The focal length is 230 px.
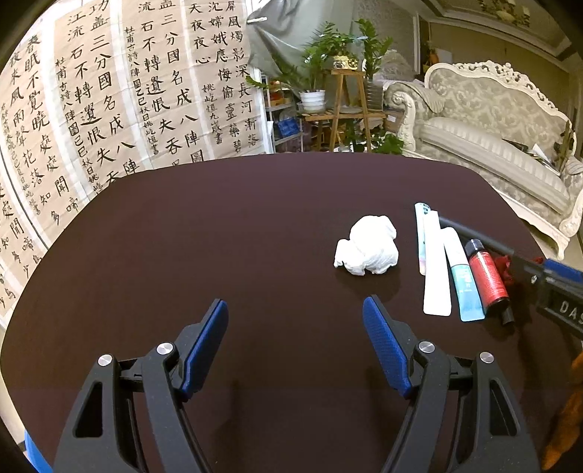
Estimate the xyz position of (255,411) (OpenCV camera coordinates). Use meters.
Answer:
(-0.021, 0.100, 0.101)

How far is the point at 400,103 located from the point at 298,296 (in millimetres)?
1741

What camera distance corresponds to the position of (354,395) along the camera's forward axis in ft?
0.34

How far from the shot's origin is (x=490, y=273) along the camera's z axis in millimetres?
127

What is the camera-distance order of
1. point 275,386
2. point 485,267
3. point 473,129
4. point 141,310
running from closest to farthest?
point 275,386, point 485,267, point 141,310, point 473,129

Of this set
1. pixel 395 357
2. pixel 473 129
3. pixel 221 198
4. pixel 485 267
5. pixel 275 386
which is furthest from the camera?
pixel 473 129

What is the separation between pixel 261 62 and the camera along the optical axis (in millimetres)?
898

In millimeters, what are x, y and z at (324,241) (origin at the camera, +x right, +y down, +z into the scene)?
(29, 4, 200)

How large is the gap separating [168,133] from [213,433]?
1.03 m

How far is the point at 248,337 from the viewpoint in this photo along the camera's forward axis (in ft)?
0.45

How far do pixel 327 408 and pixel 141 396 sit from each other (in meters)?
0.12

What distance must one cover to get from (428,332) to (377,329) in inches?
2.66

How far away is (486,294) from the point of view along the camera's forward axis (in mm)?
120

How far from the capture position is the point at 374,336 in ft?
0.31

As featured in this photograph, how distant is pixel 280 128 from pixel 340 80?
54.3cm

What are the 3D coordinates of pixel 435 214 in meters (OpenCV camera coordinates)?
(0.138, -0.022, 0.187)

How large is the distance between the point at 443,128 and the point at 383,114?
0.46 m

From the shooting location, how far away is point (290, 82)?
1.14 metres

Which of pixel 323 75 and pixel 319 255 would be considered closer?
pixel 319 255

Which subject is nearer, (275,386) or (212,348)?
(212,348)

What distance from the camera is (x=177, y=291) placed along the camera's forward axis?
0.17m

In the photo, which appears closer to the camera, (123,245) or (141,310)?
(141,310)

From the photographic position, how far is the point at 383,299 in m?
0.15
